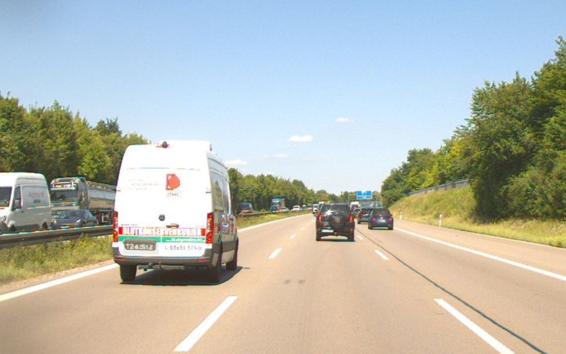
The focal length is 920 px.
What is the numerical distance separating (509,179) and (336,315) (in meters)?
50.4

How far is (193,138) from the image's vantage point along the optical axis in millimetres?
18679

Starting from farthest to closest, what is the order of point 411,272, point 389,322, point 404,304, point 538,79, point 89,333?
point 538,79
point 411,272
point 404,304
point 389,322
point 89,333

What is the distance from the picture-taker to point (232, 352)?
9.71 meters

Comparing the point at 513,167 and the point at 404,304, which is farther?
the point at 513,167

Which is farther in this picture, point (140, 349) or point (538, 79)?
point (538, 79)

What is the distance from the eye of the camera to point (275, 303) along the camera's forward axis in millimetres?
14589

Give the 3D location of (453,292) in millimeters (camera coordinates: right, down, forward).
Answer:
(3124, 2028, 16700)

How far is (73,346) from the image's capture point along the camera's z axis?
10.1 meters

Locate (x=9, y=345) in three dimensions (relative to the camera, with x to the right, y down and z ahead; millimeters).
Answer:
(-2954, 1742, 10130)

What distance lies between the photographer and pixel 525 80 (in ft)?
215

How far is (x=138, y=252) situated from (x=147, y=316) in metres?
3.40

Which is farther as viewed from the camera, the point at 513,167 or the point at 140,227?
the point at 513,167

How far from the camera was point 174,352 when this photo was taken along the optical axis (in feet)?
31.6

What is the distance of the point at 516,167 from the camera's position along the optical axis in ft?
216

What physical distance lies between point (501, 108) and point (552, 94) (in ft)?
31.7

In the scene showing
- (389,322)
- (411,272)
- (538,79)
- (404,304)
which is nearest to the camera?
(389,322)

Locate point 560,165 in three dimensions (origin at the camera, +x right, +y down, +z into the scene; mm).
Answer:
(15701, -605, 51157)

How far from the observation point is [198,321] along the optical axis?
40.4 ft

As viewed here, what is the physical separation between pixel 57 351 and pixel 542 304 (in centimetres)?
820

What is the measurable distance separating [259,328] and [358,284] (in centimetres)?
698

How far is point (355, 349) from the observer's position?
9968 mm

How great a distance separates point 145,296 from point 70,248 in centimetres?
1022
